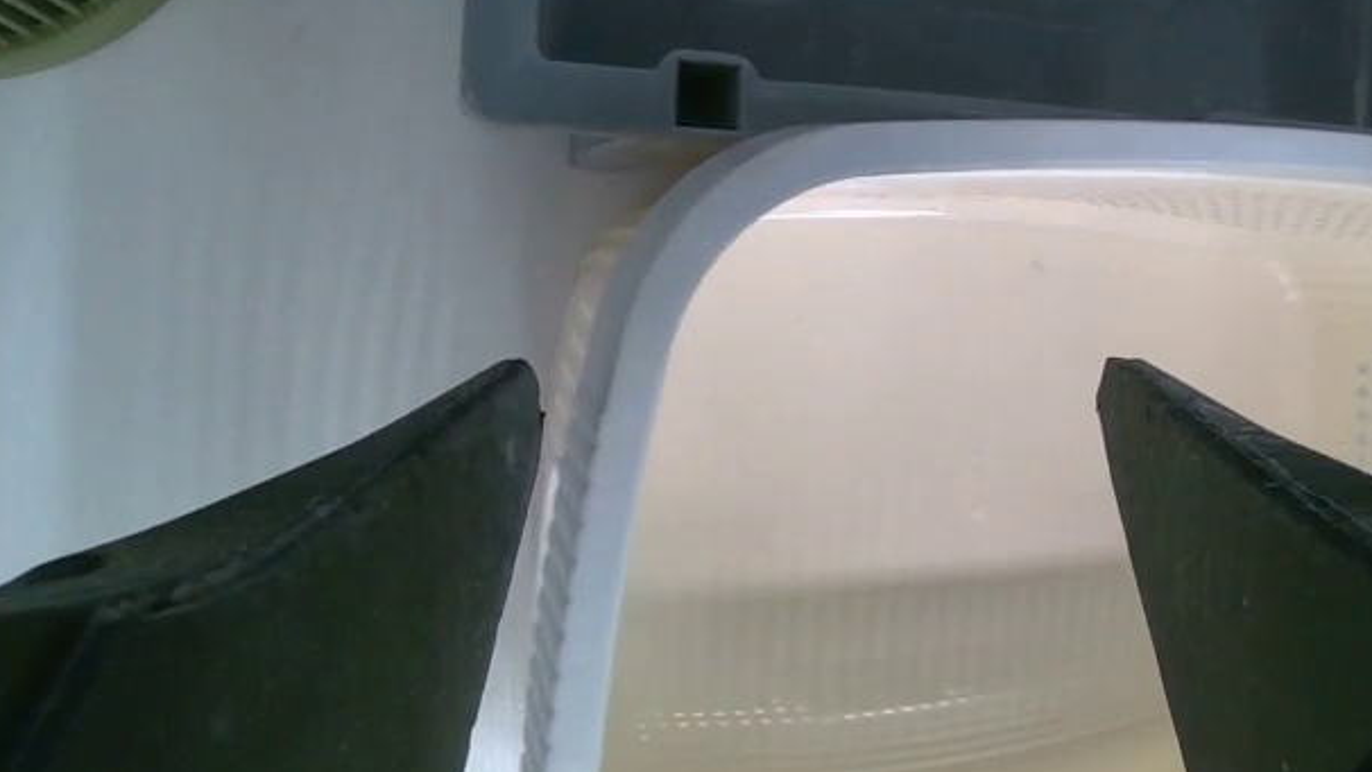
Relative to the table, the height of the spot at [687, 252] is 17cm.
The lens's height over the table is 35cm.
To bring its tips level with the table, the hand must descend 21cm.
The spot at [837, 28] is 0cm above the table.
